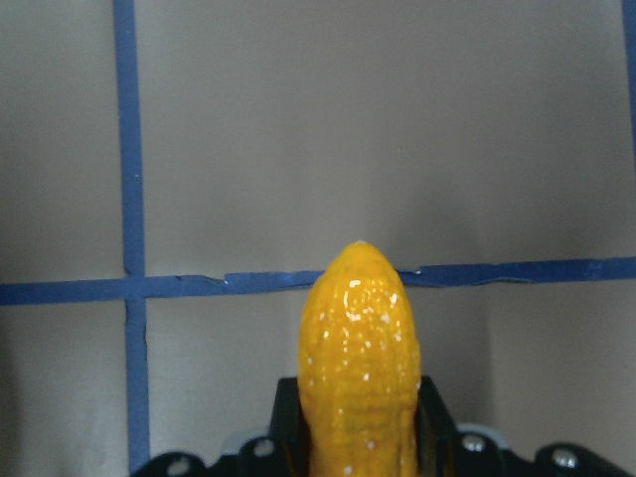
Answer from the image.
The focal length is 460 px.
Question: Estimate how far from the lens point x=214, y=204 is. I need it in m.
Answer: about 0.209 meters

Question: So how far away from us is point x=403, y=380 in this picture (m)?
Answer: about 0.142 meters

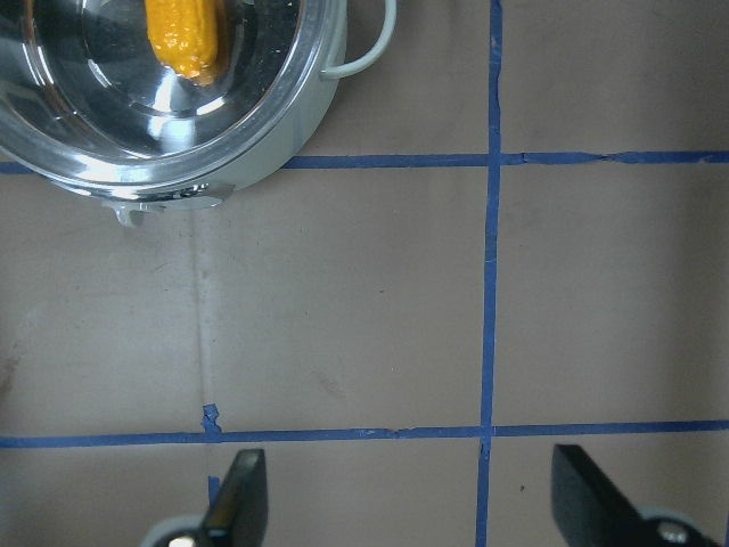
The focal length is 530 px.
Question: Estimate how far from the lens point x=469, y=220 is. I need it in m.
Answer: about 0.442 meters

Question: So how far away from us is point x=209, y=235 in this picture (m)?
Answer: about 0.440 meters

